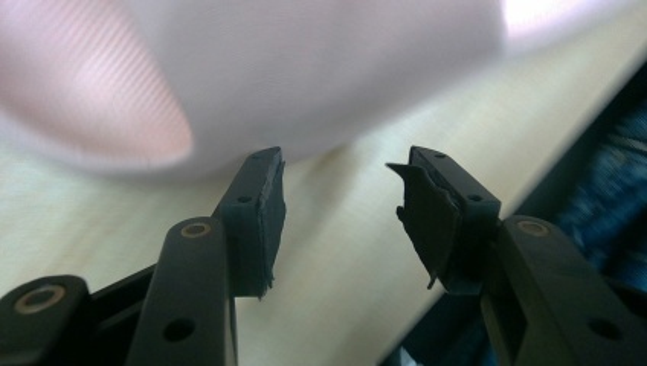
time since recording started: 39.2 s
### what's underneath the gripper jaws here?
a pale, wood-look surface

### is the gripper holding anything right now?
no, nothing between the jaws

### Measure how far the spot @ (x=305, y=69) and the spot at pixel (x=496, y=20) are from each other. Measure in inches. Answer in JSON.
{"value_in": 3.2}

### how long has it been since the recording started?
39.2 s

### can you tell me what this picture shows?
a black two-fingered gripper with ragged pads is open over a pale wood-look surface, with a blurry whitish-pink object at the top and something dark and blue off to the right.

